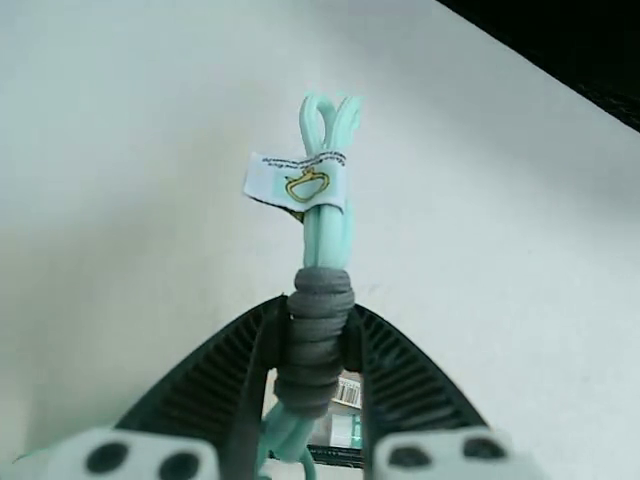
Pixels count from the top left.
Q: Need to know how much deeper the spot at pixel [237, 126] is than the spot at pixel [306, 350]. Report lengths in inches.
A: Roughly 8.7 inches.
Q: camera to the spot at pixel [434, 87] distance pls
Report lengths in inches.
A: About 14.1 inches.
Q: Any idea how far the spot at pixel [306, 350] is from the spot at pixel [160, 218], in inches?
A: The distance is about 9.1 inches.
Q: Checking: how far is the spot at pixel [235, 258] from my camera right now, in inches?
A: Somewhere near 12.7 inches.
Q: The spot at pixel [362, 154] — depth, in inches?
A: I'd estimate 13.6 inches.
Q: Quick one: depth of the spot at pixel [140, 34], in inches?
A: Maybe 14.1 inches.
